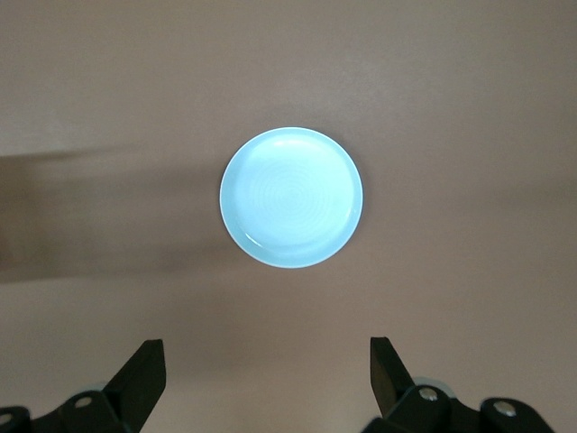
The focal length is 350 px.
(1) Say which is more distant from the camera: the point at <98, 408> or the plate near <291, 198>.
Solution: plate near <291, 198>
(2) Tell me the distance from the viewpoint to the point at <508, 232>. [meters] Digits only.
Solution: 0.485
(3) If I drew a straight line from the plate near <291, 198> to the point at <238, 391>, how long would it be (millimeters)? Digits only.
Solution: 314
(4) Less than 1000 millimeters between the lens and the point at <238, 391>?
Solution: Yes
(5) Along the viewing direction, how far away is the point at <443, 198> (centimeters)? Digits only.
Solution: 47.3
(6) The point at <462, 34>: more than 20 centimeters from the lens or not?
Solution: Yes
